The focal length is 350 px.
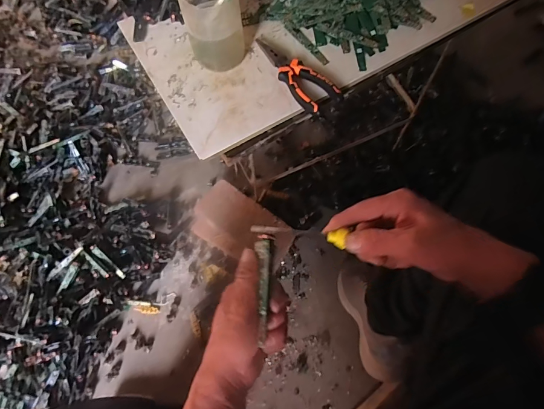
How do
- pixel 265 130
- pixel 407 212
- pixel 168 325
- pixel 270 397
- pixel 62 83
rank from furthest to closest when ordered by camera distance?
1. pixel 62 83
2. pixel 168 325
3. pixel 270 397
4. pixel 265 130
5. pixel 407 212

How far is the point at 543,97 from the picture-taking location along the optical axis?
2.896 feet

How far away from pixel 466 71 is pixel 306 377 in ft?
3.012

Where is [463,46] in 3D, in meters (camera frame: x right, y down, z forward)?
(0.538, -0.441, 0.979)

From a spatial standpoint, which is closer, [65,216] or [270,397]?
[270,397]

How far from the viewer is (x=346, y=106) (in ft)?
3.036

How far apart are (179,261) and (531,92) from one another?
0.992 meters

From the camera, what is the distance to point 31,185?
86.8 centimetres

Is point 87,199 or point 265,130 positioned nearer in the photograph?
point 265,130

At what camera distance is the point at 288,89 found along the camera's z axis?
47.5 centimetres

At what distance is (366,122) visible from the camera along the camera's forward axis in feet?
3.022

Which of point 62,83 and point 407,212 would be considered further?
point 62,83

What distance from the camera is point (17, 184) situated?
2.798 feet

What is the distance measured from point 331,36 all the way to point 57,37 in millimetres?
967

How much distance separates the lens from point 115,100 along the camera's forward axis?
0.976m

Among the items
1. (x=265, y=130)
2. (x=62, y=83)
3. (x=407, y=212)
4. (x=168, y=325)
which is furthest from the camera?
(x=62, y=83)

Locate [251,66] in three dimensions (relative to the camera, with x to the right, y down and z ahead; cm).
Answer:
(-2.8, -19.3, 49.1)

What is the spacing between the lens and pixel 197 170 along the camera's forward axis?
931 millimetres

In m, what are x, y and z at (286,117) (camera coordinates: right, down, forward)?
(0.020, -0.115, 0.463)

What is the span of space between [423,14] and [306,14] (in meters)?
0.175

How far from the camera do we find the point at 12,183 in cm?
84.5

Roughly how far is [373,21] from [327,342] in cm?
60.4

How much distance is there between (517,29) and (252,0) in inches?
32.41
